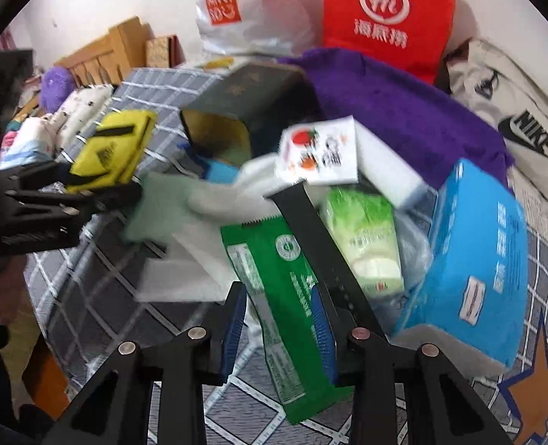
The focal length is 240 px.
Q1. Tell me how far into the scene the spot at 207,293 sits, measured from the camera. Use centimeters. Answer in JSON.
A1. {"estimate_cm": 15.3}

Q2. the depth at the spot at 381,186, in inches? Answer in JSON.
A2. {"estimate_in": 6.4}

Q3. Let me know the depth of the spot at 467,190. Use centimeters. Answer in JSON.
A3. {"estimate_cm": 13.3}

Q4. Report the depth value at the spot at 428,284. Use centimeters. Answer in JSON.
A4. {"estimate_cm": 11.7}

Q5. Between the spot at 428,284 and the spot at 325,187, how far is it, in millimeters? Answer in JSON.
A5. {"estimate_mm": 98}

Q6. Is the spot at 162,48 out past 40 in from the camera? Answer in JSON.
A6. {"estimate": false}

